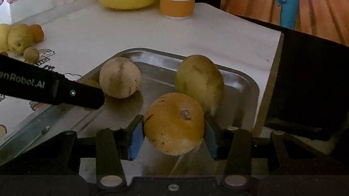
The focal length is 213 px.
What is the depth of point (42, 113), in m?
0.195
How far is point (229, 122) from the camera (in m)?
0.211
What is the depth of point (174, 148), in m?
0.118
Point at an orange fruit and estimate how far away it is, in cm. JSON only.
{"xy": [174, 123], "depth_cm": 11.9}
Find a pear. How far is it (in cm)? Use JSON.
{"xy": [200, 82], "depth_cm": 20.3}
